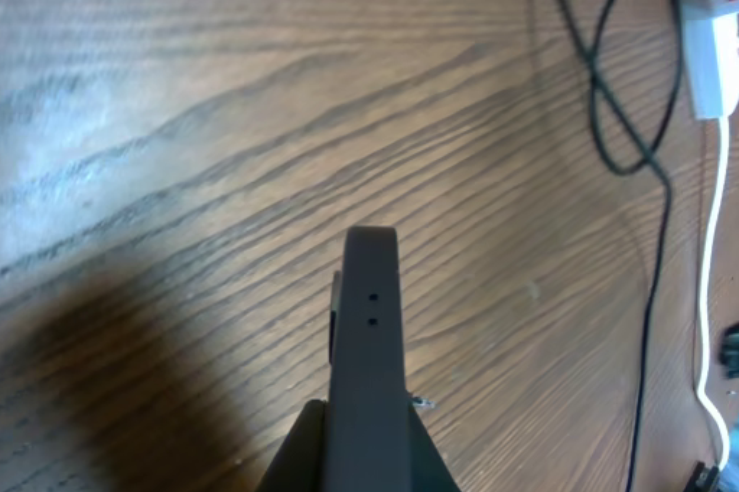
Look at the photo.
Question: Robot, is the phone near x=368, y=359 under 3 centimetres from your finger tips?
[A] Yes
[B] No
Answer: A

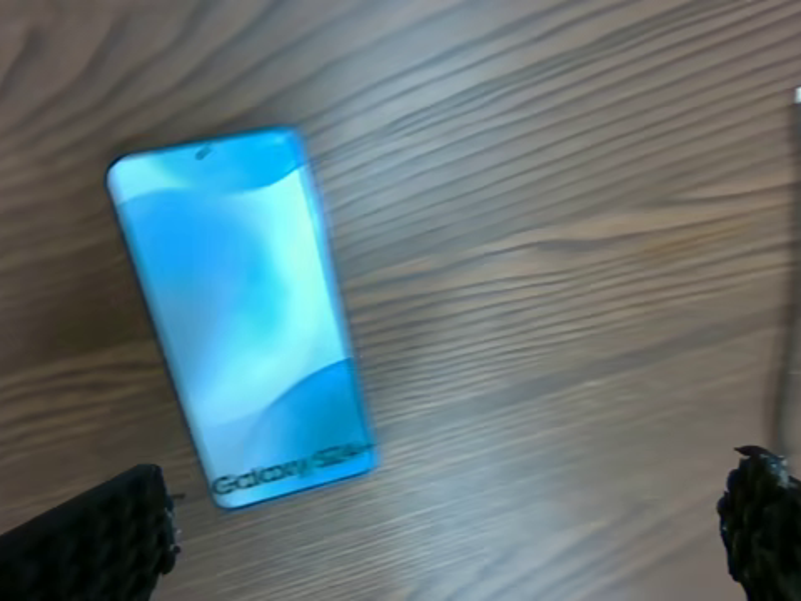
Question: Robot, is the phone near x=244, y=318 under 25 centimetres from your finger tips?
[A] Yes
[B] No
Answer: A

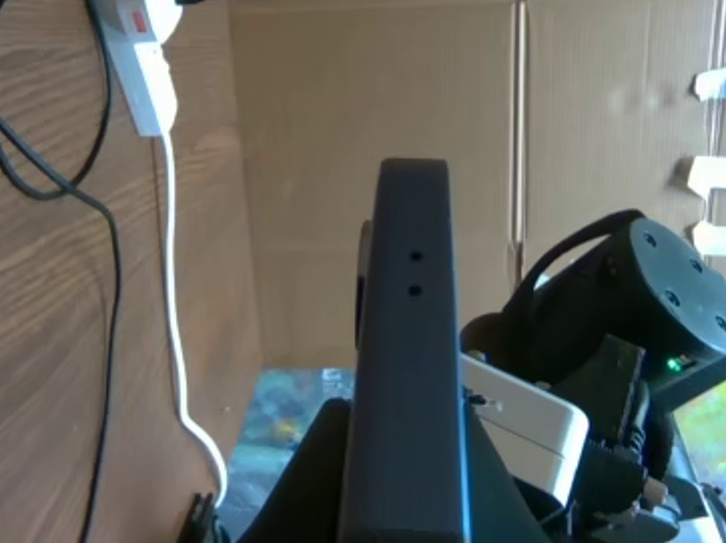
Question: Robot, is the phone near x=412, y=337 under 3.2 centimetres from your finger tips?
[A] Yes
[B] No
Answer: A

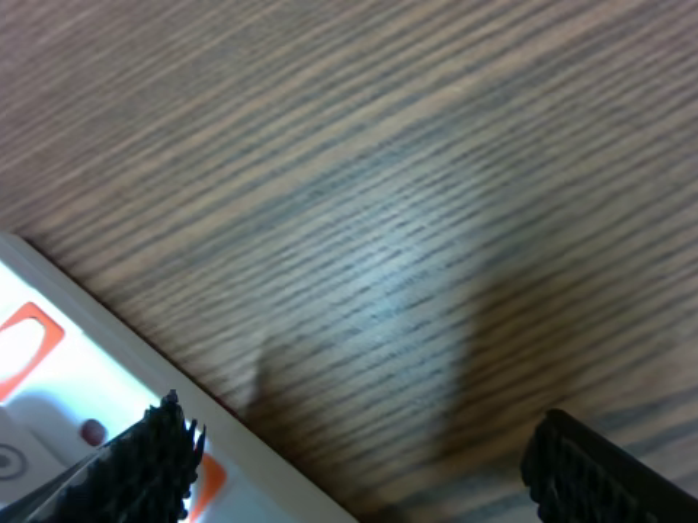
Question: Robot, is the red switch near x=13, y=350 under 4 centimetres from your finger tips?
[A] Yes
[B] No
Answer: B

